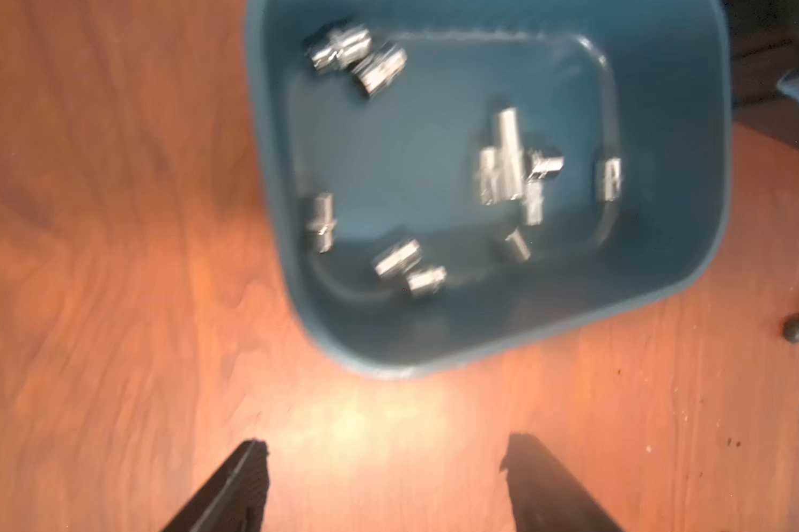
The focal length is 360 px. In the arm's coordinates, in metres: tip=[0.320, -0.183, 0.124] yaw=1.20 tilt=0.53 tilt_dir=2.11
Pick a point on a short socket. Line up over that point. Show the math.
Short socket: pixel (379, 68)
Going straight down, the gripper lands at: (351, 371)
Gap right in the picture ≈ 0.027 m
Gap up in the picture ≈ 0.129 m
Picture right, in the arm's axes = (cos(yaw), sin(yaw)) = (cos(1.20), sin(1.20)) = (0.362, 0.932)
Picture up, in the arm's axes = (-sin(yaw), cos(yaw)) = (-0.932, 0.362)
Move = gap right × picture right + gap up × picture up = 0.027 × (0.362, 0.932) + 0.129 × (-0.932, 0.362) = (-0.110, 0.072) m
Goal = tip + move = (0.320, -0.183) + (-0.110, 0.072) = (0.210, -0.111) m
Distance to move = √((-0.110)² + 0.072²) = 0.131 m
Lined up before the move (within 0.02 m)? 0.131 ≥ 0.02, so no
